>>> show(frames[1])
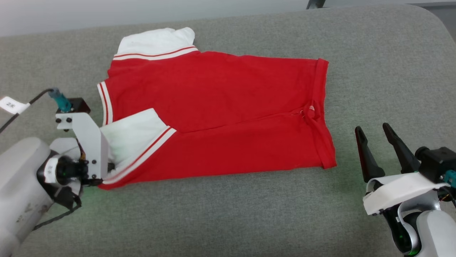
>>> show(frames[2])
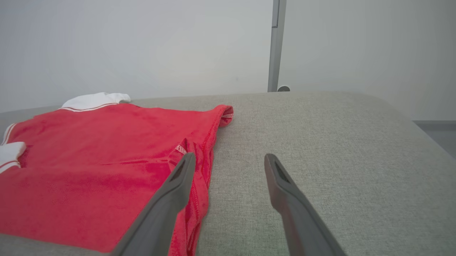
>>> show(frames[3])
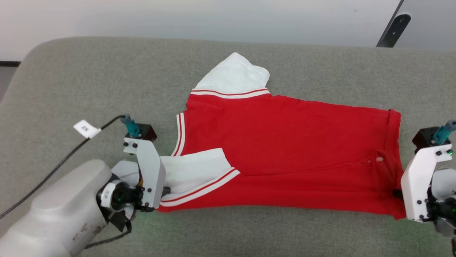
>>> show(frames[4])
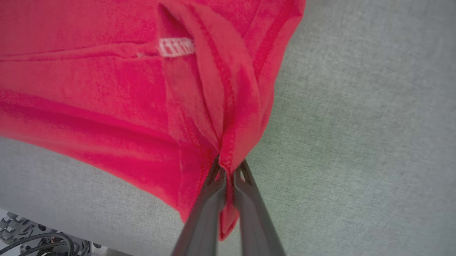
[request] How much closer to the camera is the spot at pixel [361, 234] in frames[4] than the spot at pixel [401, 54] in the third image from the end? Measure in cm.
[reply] 39.2 centimeters
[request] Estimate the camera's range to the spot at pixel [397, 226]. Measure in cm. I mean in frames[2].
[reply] approximately 15.5 centimeters
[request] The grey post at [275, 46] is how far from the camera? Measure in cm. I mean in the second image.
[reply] approximately 52.3 centimeters
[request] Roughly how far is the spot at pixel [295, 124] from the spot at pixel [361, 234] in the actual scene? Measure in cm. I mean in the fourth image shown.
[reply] approximately 11.2 centimeters
